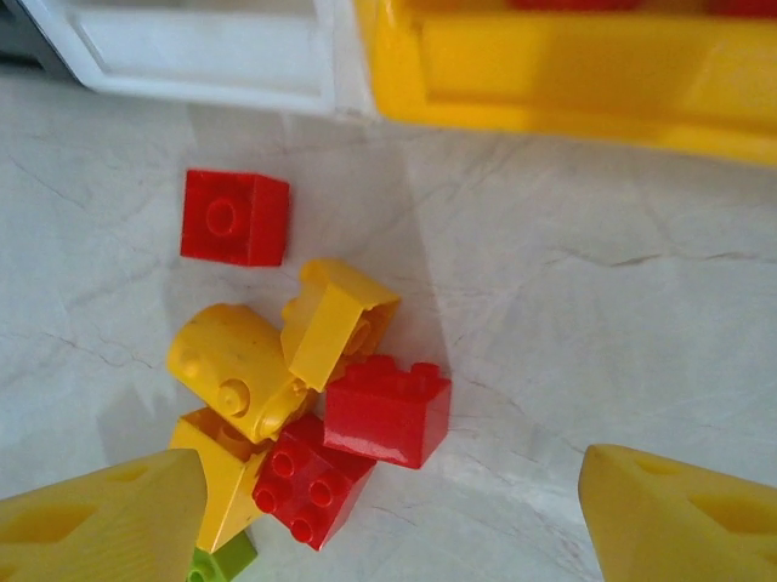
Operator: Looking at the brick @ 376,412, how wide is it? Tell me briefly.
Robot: 4.1 cm or so.
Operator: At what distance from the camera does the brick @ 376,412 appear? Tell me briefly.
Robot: About 13.8 cm.
